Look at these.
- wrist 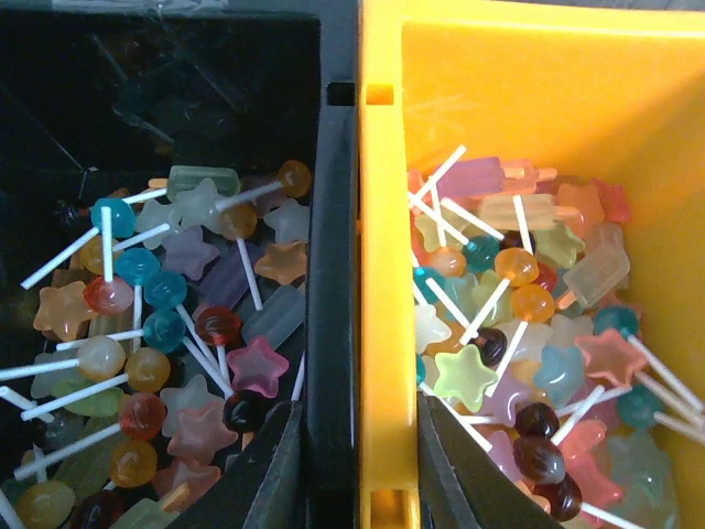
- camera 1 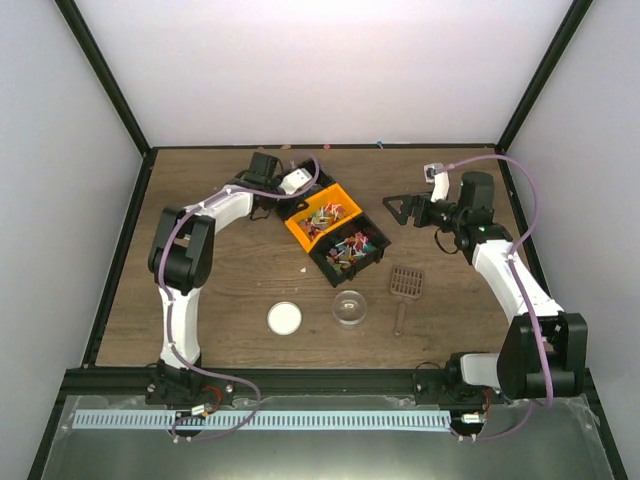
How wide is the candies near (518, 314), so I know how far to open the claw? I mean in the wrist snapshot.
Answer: 1.4cm
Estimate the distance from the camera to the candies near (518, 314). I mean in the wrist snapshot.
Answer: 15.0cm
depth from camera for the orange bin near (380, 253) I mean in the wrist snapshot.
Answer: 8.8cm
